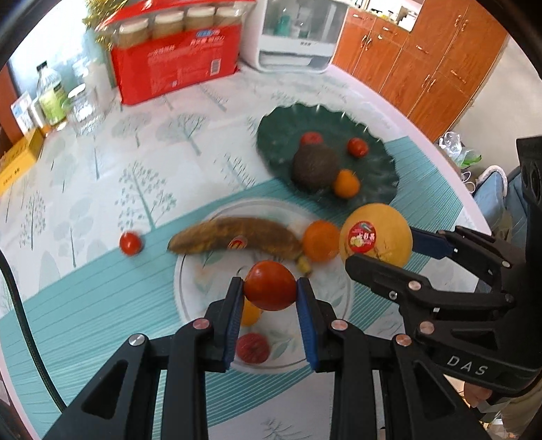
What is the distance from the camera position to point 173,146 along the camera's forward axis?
299 mm

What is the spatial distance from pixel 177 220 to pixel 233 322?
0.629ft

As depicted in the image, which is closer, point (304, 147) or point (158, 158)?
point (304, 147)

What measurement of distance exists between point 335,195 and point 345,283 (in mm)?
118

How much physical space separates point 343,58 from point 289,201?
7.341 feet

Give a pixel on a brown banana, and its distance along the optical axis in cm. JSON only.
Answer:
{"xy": [233, 235], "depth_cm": 21.3}

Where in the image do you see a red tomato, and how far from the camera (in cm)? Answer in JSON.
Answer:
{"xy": [269, 285], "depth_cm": 10.9}

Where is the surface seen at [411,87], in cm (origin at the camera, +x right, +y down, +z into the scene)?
(117.8, -113.1, 126.7)

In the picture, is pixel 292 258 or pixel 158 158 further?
pixel 158 158

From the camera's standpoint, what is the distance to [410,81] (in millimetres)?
1239

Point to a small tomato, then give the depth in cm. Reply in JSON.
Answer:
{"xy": [130, 243], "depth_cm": 19.7}

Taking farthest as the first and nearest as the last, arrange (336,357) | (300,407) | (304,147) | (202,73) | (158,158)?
(202,73)
(158,158)
(304,147)
(300,407)
(336,357)

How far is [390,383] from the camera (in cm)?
5.2

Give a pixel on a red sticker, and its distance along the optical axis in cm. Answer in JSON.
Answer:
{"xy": [363, 237], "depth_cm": 12.5}

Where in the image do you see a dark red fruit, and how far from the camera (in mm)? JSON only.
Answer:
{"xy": [253, 348], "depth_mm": 167}

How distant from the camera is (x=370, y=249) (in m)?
0.121

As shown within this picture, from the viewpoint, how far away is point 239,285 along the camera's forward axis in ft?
0.356

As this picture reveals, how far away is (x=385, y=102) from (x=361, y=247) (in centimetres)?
64.2

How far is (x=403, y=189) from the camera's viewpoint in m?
0.340

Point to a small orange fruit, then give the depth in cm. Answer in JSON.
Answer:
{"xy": [250, 313], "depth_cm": 18.4}

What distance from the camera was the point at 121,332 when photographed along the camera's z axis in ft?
0.548

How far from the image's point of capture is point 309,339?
3.00 inches

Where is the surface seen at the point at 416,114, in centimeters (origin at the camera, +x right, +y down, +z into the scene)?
(124.3, -91.5, 136.6)
